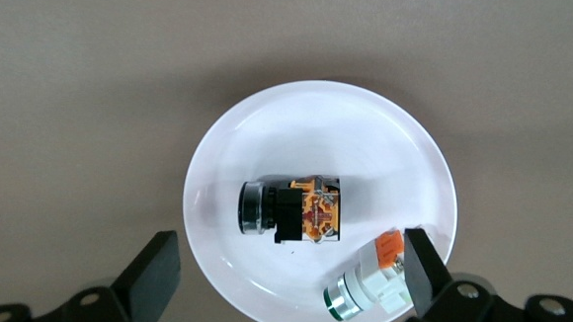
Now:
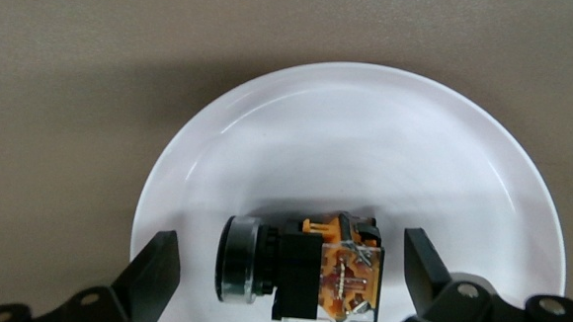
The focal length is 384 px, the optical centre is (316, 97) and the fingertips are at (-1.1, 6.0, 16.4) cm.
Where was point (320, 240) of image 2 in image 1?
[301, 191]
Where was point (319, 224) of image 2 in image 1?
[301, 183]
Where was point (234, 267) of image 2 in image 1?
[249, 211]
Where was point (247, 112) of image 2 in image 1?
[252, 113]
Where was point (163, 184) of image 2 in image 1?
[201, 163]
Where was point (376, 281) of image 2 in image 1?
[337, 213]
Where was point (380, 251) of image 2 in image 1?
[338, 195]
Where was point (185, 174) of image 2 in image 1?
[214, 155]
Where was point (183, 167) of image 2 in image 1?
[213, 151]
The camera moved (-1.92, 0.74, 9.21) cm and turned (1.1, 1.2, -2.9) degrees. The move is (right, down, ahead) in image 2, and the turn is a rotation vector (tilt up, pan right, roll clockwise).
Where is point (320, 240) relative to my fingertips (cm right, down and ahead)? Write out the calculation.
Same point in image 1: (301, 191)
Lens distortion: small
Corrected for the turn = (301, 191) rotated by (-1.1, -1.2, 2.9) degrees = (288, 198)
Shift in y = 198 − 240 = -42 px
Pixels from centre = 198 − 97 = 101 px
Depth = (focal length × move down − pixels from centre × move ahead) ÷ shift = (384 × 0.74 − 101 × 9.21) ÷ (-42) = (284.16 − 930.21) ÷ (-42) = -646.05 ÷ (-42) = 15.4 cm
Right of the camera = (x − centre x) × depth ÷ focal length = (320 − 316) × 15.4 ÷ 384 = 0.2 cm
Down from the camera = (y − centre y) × depth ÷ focal length = (240 − 97) × 15.4 ÷ 384 = 5.7 cm
Offset = (right, down, depth) − fingertips = (0.2, 5.7, 15.4) − (-1.1, 6.0, 16.4) = (1.3, -0.3, -1.0) cm
If I closed now, would that point be between the fingertips? yes
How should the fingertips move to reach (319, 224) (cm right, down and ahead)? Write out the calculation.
Same point in image 1: (301, 183)
Lens distortion: small
Corrected for the turn = (301, 183) rotated by (-1.1, -1.2, 2.9) degrees = (288, 190)
Shift in y = 190 − 224 = -34 px
Pixels from centre = 190 − 97 = 93 px
Depth = (focal length × move down − pixels from centre × move ahead) ÷ shift = (384 × 0.74 − 93 × 9.21) ÷ (-34) = (284.16 − 856.53) ÷ (-34) = -572.37 ÷ (-34) = 16.8 cm
Right of the camera = (x − centre x) × depth ÷ focal length = (319 − 316) × 16.8 ÷ 384 = 0.1 cm
Down from the camera = (y − centre y) × depth ÷ focal length = (224 − 97) × 16.8 ÷ 384 = 5.6 cm
Offset = (right, down, depth) − fingertips = (0.1, 5.6, 16.8) − (-1.1, 6.0, 16.4) = (1.2, -0.4, 0.4) cm
If I closed now, would that point be between the fingertips? maybe
